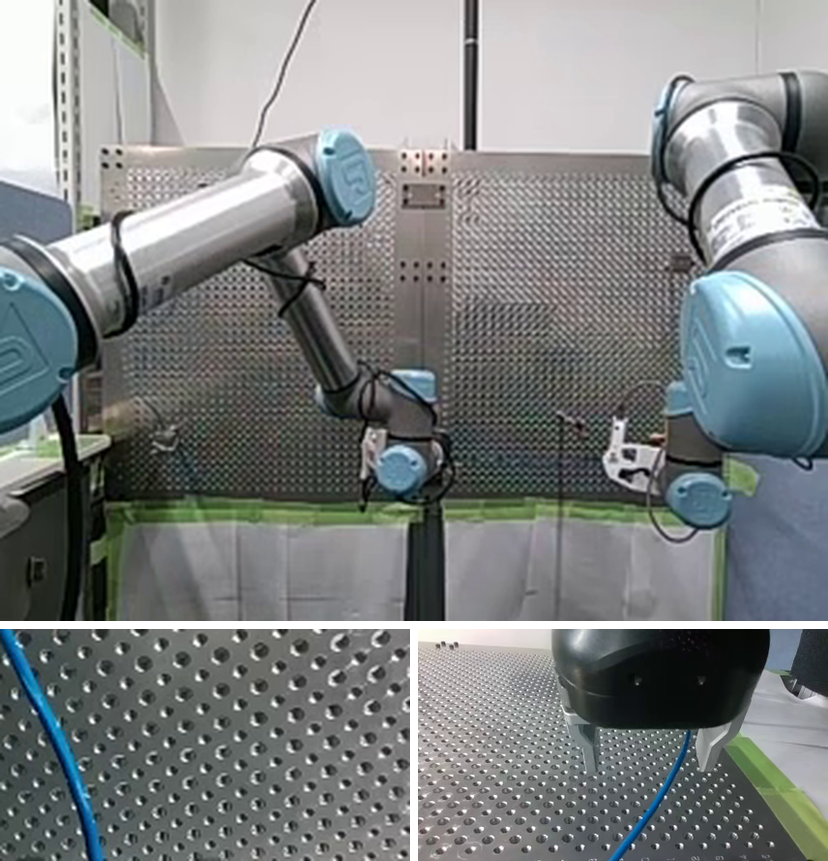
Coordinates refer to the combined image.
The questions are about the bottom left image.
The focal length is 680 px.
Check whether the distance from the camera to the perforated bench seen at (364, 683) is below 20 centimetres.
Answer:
no
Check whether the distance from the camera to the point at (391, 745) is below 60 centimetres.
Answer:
yes
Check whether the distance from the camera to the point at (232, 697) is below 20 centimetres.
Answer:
no
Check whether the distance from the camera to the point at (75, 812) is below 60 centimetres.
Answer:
yes
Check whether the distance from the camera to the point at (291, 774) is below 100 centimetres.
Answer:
yes
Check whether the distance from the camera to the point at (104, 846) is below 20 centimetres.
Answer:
no
